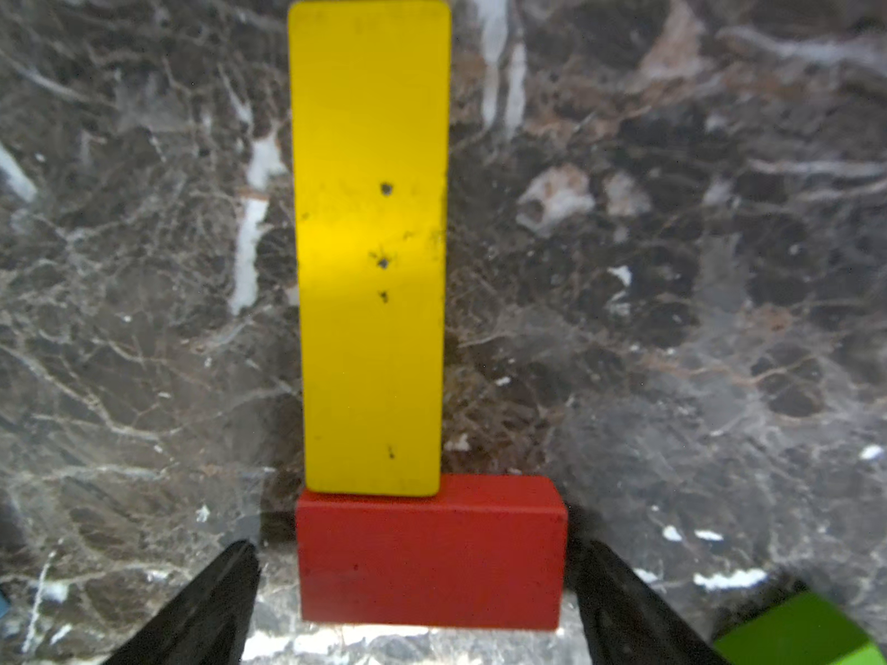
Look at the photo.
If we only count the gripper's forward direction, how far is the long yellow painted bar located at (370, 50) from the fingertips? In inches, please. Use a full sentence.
Only counting the approach direction, the long yellow painted bar located at (370, 50) is forward of the fingertip plane by 0.8 inches.
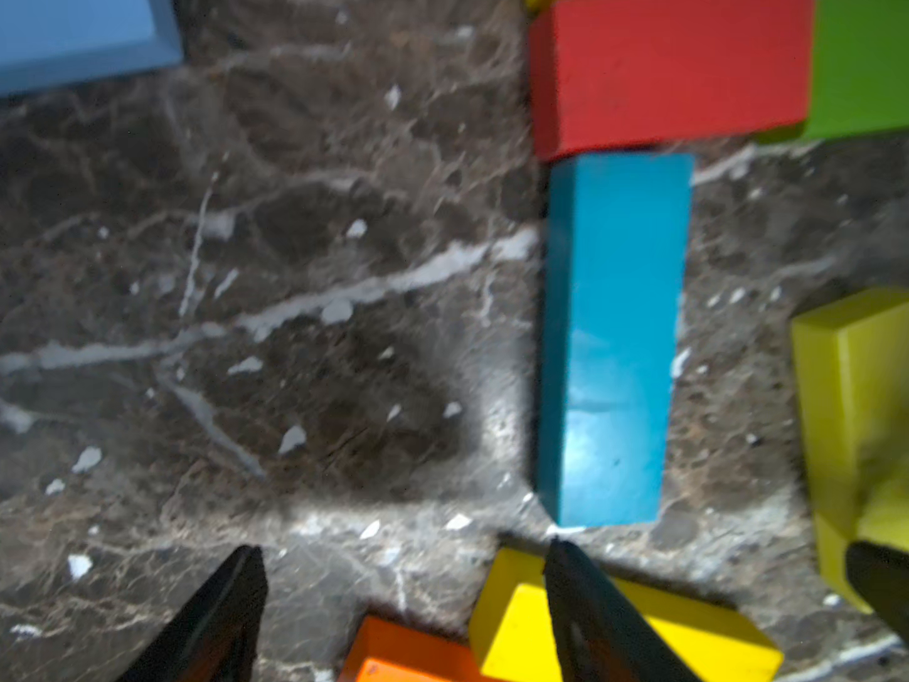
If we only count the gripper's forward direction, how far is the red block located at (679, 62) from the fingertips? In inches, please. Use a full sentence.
Only counting the approach direction, the red block located at (679, 62) is forward of the fingertip plane by 1.7 inches.
